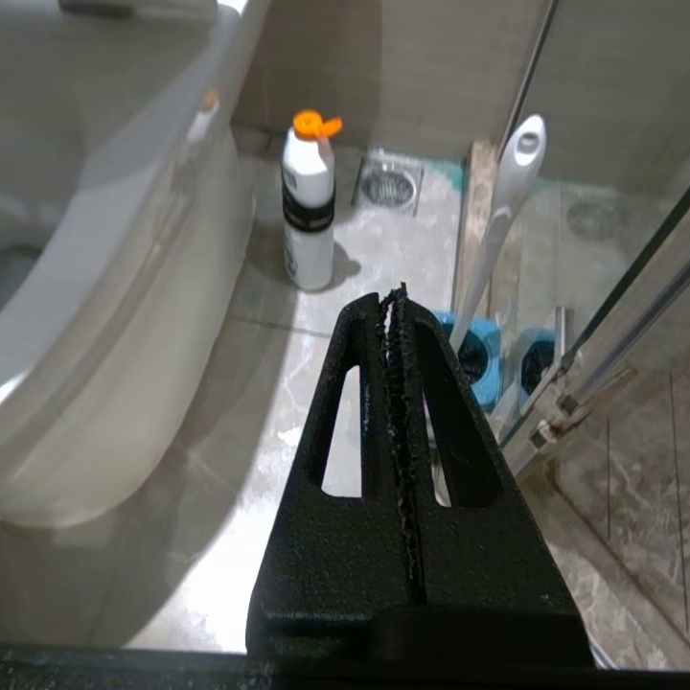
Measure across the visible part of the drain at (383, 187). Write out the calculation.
Actual size: about 8.5 cm
Opposite edges: (360, 184), (416, 192)
Apparent size = sqrt((416 - 360)^2 + (192 - 184)^2) = 57 px
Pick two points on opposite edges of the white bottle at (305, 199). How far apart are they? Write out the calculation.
Actual size: about 5.8 cm
Opposite edges: (282, 198), (334, 201)
Apparent size = sqrt((334 - 282)^2 + (201 - 198)^2) = 52 px
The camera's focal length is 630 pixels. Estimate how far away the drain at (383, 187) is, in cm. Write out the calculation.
Distance = focal length * actual size / apparent size = 630 * 8.5 / 57 = 93.9 cm
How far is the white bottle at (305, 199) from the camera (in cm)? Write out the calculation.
Distance = focal length * actual size / apparent size = 630 * 5.8 / 52 = 70.3 cm
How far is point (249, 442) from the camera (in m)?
0.733
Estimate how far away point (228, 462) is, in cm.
72.0
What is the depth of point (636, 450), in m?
0.716
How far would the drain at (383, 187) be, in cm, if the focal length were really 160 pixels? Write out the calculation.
Distance = focal length * actual size / apparent size = 160 * 8.5 / 57 = 23.9 cm
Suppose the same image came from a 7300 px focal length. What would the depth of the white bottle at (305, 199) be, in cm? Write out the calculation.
Distance = focal length * actual size / apparent size = 7300 * 5.8 / 52 = 814.2 cm
